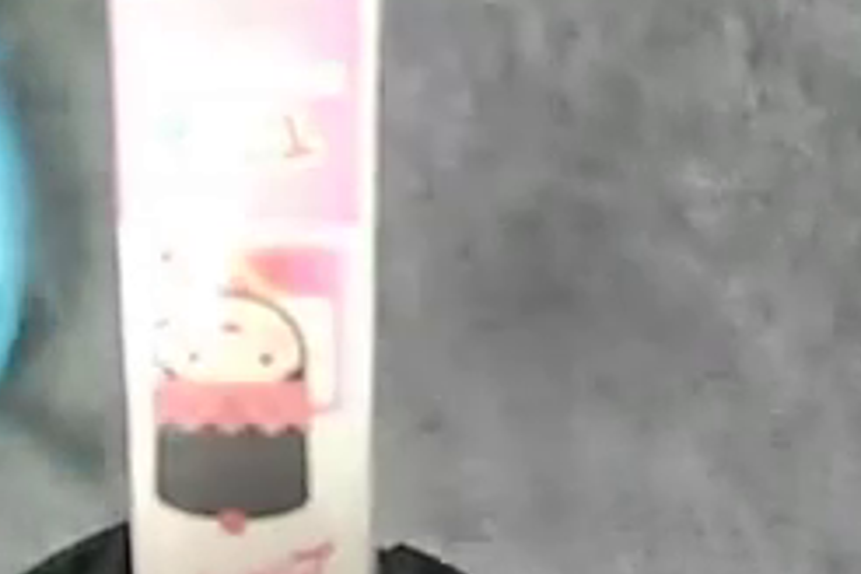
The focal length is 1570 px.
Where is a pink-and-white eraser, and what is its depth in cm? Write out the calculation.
Pixel: (250, 306)
Edges: (124, 358), (372, 358)
Apparent size = 372 - 124 = 248 px
Actual size ≈ 1.8 cm
Distance from the camera = focal length × actual size / apparent size = 1570 × 1.8 / 248 = 11.4 cm
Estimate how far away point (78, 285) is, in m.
0.163
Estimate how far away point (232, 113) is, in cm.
10.6
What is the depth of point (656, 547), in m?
0.173
